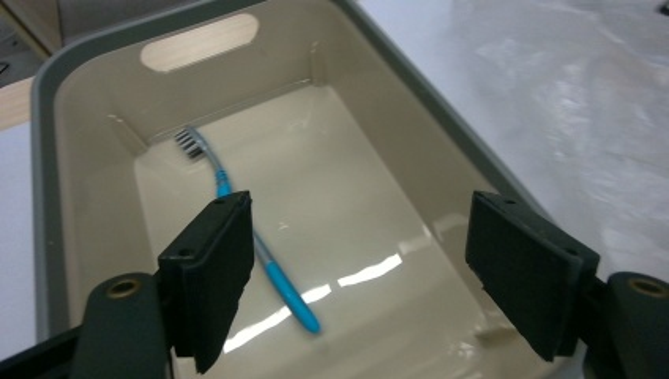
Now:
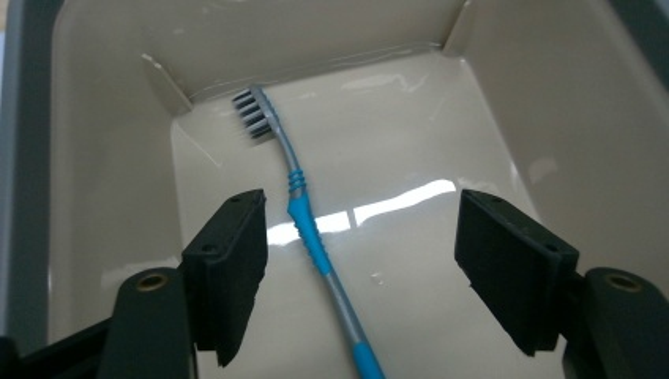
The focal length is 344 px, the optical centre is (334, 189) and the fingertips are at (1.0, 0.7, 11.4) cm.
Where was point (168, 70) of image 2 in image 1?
[127, 123]
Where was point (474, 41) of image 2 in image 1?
[330, 74]
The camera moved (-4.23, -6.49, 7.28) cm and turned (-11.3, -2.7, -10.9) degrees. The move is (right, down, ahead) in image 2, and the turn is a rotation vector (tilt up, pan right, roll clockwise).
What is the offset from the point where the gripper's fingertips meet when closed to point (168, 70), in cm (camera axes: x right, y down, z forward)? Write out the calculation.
Match in image 1: (127, 123)
Lens distortion: small
Corrected for the turn = (127, 123) rotated by (11.3, 2.7, 10.9) degrees = (158, 13)
Parallax in y = 13 − 70 = -57 px
Pixels from centre = 13 − 189 = -176 px
Depth = (focal length × move down − pixels from centre × move ahead) ÷ parallax = (344 × (-6.49) − (-176) × 7.28) ÷ (-57) = (-2232.56 − (-1281.28)) ÷ (-57) = -951.28 ÷ (-57) = 16.7 cm
Right of the camera ≈ -8.2 cm
Down from the camera ≈ -5.9 cm
From the fingertips = (right, down, depth) − fingertips = (-8.2, -5.9, 16.7) − (1.0, 0.7, 11.4) = (-9.2, -6.6, 5.3) cm
Between the fingers? no
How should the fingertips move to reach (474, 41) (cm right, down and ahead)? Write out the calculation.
Match in image 1: (330, 74)
Lens distortion: small
Corrected for the turn = (330, 74) rotated by (11.3, 2.7, 10.9) degrees = (377, -5)
Parallax in x = 377 − 474 = -97 px
Pixels from centre = 377 − 334 = 43 px
Depth = (focal length × move right − pixels from centre × move ahead) ÷ parallax = (344 × (-4.23) − 43 × 7.28) ÷ (-97) = (-1455.12 − 313.04) ÷ (-97) = -1768.16 ÷ (-97) = 18.2 cm
Right of the camera = (x − centre x) × depth ÷ focal length = (474 − 334) × 18.2 ÷ 344 = 7.4 cm
Down from the camera = (y − centre y) × depth ÷ focal length = (41 − 189) × 18.2 ÷ 344 = -7.8 cm
From the fingertips = (right, down, depth) − fingertips = (7.4, -7.8, 18.2) − (1.0, 0.7, 11.4) = (6.4, -8.5, 6.8) cm
Between the fingers? no
